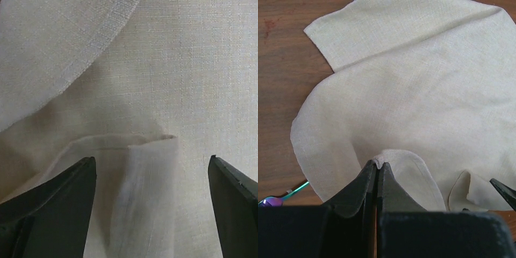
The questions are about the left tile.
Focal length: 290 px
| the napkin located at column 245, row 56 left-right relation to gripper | right |
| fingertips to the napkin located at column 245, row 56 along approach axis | 83 mm |
